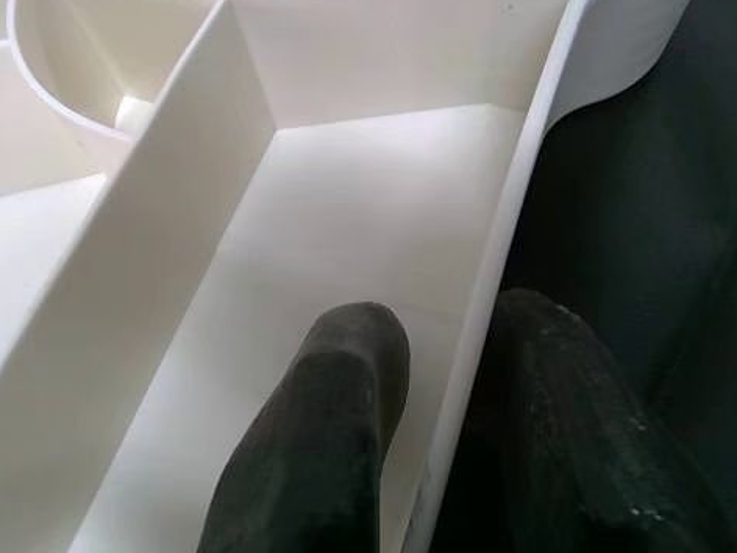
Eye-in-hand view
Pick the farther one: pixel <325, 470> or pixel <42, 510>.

pixel <42, 510>

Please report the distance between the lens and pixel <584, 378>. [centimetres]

6.8

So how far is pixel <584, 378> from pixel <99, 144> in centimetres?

10.3

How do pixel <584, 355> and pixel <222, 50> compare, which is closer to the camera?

pixel <584, 355>

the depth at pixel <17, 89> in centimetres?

13.2

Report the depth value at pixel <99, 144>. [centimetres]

12.7

